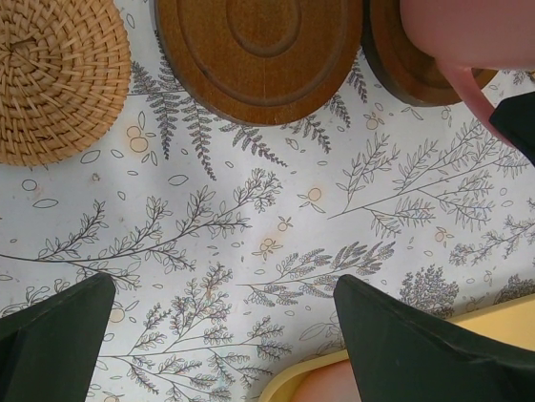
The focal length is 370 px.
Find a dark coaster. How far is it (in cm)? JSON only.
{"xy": [384, 67], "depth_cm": 20.8}
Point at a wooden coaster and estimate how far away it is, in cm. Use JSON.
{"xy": [258, 48], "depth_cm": 18.9}
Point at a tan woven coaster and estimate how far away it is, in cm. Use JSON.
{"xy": [20, 76], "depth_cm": 16.1}
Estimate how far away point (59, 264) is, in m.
0.19
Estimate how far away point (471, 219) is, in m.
0.27
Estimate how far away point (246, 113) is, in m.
0.19
